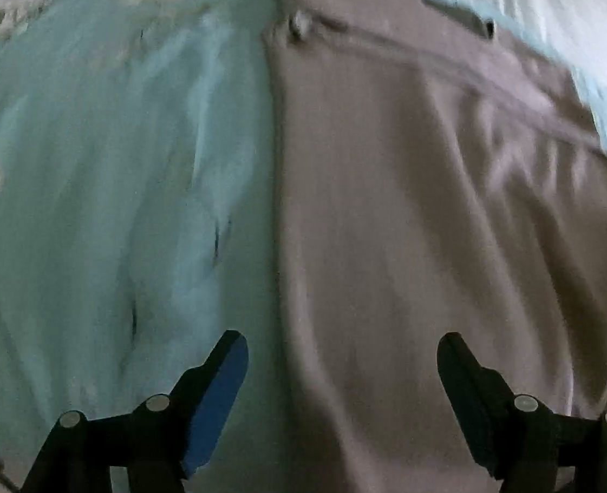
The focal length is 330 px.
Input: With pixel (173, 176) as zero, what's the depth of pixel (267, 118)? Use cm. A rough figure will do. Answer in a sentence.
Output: My estimate is 4 centimetres.
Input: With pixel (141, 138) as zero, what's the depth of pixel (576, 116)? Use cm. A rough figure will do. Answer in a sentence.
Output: My estimate is 13 centimetres.
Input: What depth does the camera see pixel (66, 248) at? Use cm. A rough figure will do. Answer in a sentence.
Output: Pixel (66, 248) sits about 15 centimetres away.
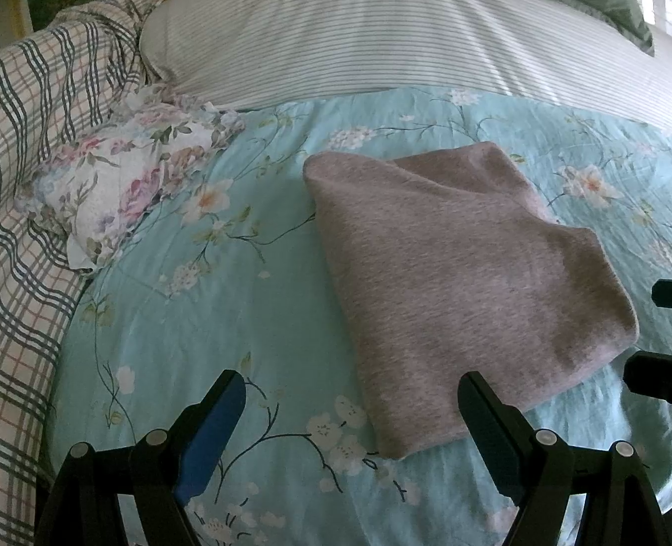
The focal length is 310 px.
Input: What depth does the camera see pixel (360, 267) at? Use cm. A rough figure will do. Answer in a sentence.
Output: Pixel (360, 267) sits about 23 centimetres away.
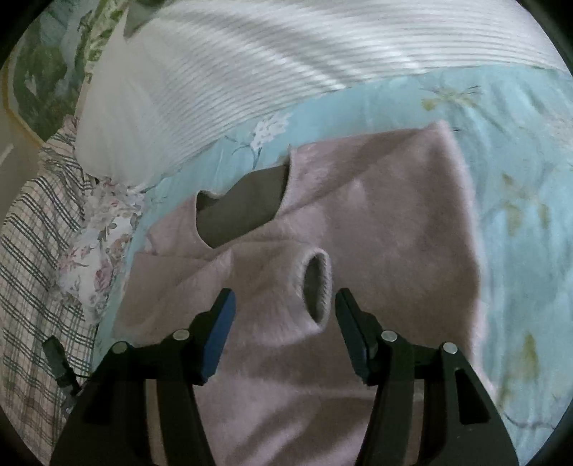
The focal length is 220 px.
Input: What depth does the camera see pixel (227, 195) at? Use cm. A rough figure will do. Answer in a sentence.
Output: Pixel (227, 195) sits about 29 centimetres away.
